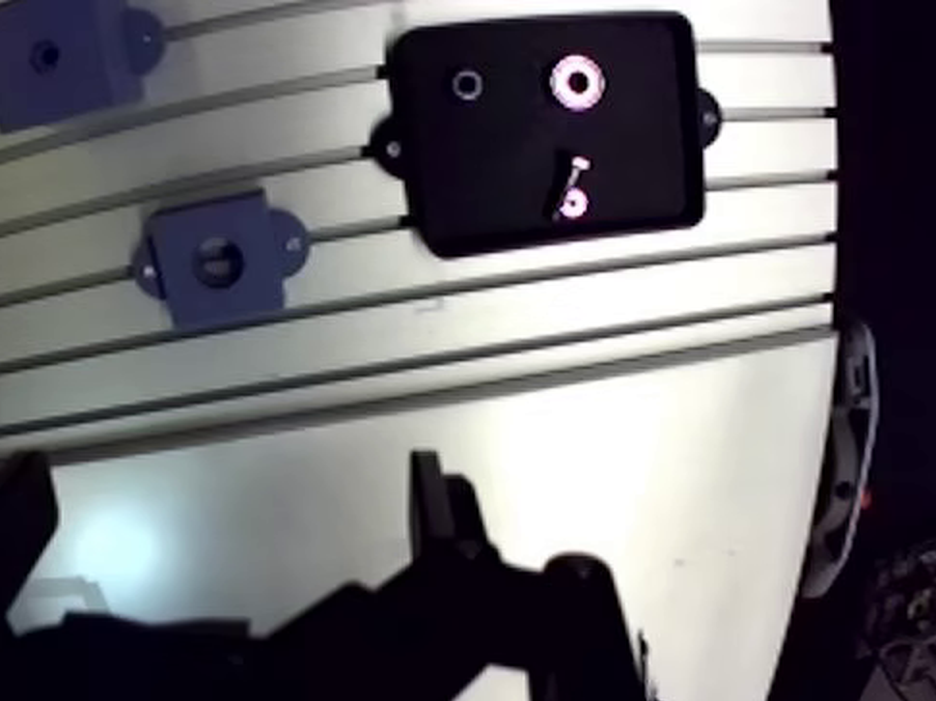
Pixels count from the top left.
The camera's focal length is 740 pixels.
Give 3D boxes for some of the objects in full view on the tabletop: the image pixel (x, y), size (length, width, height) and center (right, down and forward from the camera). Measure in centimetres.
1. blue plastic block: [217, 263], [11.4, 7.7, 2.5], [-15.8, -5.9, 45.2] cm

